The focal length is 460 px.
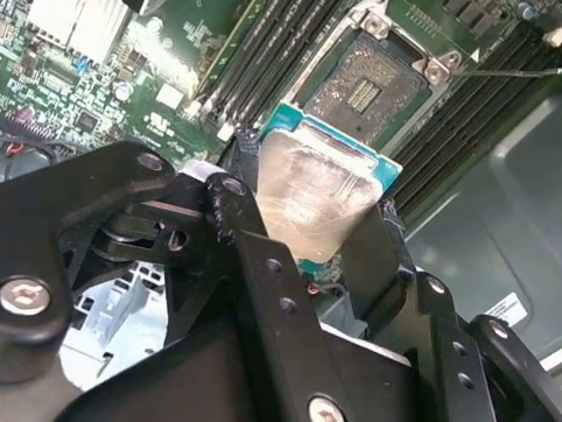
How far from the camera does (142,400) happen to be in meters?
0.06

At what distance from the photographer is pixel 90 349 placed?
293 mm

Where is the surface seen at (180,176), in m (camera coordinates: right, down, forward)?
(-0.025, -0.009, 0.115)

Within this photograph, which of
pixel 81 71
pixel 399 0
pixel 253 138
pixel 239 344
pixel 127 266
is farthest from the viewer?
pixel 81 71

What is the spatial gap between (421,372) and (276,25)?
0.22 meters

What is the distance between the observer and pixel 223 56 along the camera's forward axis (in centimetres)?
26.5

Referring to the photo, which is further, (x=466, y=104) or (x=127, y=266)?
(x=466, y=104)

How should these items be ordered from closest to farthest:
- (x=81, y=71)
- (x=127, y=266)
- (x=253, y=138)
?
(x=127, y=266), (x=253, y=138), (x=81, y=71)

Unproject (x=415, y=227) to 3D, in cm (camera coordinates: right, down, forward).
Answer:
(9.5, 1.2, 32.7)

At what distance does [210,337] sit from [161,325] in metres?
0.22

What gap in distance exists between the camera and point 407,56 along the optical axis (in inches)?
10.39

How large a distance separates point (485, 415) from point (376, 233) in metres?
0.07

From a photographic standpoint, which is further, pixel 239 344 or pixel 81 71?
pixel 81 71

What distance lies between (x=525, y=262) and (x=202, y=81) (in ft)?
0.67

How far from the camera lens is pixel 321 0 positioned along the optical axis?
9.83 inches

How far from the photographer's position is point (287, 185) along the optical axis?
144mm

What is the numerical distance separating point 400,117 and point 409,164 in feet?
0.11

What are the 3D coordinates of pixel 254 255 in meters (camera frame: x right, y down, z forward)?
(-0.005, 0.008, 0.086)

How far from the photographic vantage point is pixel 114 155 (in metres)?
0.10

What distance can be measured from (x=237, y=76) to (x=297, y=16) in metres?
0.05

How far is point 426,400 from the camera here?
3.12 inches

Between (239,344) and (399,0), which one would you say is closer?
(239,344)

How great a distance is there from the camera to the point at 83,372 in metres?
0.30
